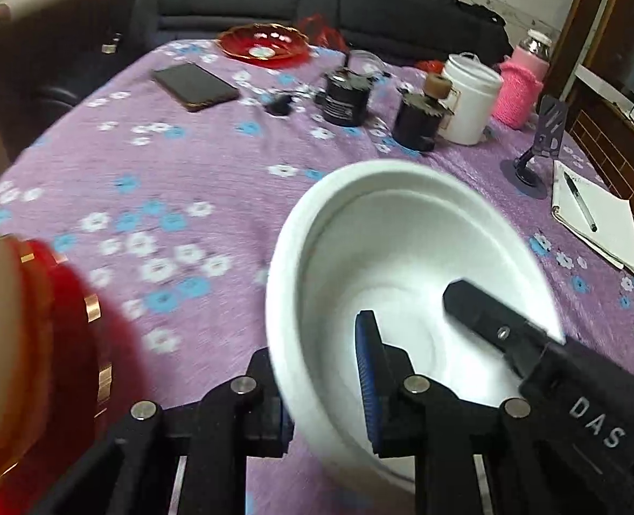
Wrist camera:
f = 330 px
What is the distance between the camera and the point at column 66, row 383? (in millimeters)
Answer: 112 millimeters
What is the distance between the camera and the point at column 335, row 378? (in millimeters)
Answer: 124 millimeters
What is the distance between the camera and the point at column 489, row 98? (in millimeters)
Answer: 350 millimeters
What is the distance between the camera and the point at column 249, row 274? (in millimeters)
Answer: 235 millimeters
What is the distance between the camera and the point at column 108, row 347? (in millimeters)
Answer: 182 millimeters
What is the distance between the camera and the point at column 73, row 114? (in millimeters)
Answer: 324 millimeters
